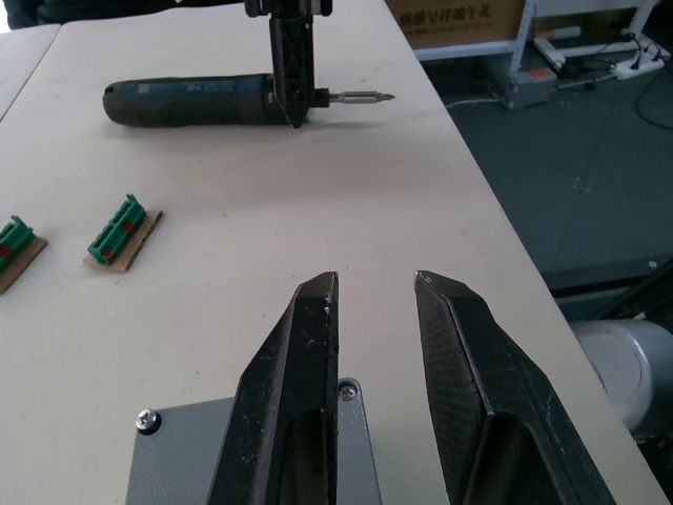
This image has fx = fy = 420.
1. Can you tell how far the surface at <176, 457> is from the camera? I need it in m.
0.134 m
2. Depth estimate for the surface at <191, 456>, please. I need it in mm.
134 mm
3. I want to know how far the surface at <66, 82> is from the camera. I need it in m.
0.422 m
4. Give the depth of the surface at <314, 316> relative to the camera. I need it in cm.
7.3 cm
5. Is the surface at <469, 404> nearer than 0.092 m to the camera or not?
yes
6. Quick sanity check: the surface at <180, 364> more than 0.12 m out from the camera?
yes
